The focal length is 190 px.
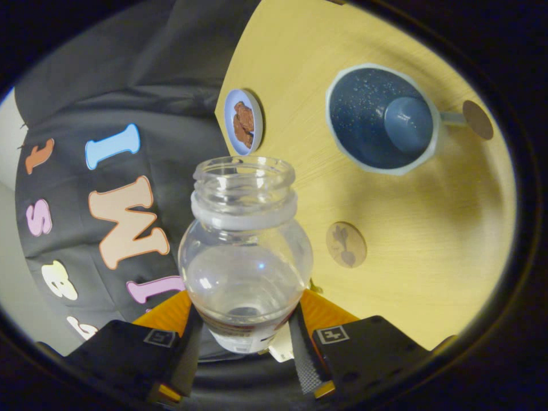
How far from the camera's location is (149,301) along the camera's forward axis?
0.542 metres

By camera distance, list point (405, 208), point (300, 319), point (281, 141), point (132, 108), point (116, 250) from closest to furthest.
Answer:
point (300, 319) → point (405, 208) → point (281, 141) → point (116, 250) → point (132, 108)

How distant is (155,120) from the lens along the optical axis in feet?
2.039

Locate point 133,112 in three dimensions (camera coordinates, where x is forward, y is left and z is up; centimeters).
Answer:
(57.9, 62.9, 52.1)

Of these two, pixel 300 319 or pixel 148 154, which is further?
pixel 148 154

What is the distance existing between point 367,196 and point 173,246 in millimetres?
667

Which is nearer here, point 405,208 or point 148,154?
point 405,208

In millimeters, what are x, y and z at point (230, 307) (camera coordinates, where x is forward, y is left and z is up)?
(72, 18, -53)

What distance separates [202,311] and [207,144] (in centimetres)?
75.4

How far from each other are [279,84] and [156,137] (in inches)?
24.15

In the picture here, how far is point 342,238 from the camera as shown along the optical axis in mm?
286

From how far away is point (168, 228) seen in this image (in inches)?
24.37

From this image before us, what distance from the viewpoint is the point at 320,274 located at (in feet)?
1.188

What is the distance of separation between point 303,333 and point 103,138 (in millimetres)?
1003

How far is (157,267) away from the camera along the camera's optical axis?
58.3 cm

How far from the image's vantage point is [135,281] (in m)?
0.534

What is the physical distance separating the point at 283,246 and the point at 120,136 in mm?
905

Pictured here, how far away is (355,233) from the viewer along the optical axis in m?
0.256

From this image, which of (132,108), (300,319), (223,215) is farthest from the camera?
(132,108)

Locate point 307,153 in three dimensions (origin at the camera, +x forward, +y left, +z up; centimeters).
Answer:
(30.2, -5.8, 10.0)

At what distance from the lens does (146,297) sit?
0.541 m

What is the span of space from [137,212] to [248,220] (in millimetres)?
718
